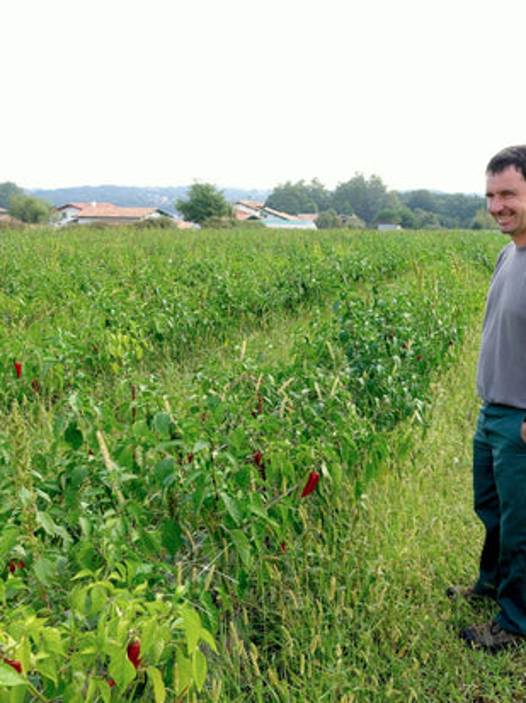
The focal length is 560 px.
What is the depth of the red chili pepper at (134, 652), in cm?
146.5
